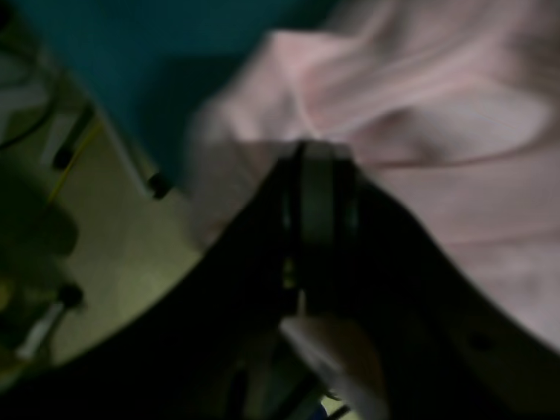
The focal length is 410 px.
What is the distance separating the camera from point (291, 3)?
20.3 centimetres

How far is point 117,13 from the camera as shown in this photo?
24.3 cm

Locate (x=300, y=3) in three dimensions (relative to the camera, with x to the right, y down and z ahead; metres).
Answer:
(0.011, -0.105, 0.201)

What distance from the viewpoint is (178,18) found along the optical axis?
22.8 cm

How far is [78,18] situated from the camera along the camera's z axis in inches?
10.07

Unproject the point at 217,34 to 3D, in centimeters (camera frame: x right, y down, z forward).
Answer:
(-3.3, -9.5, 22.1)

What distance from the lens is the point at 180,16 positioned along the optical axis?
0.745 ft

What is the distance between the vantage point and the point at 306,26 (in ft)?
0.66

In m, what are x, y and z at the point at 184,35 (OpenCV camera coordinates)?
(-0.052, -0.097, 0.228)

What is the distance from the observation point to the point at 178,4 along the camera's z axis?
0.23 m

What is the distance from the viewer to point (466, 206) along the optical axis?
157 mm

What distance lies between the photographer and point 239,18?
0.704ft
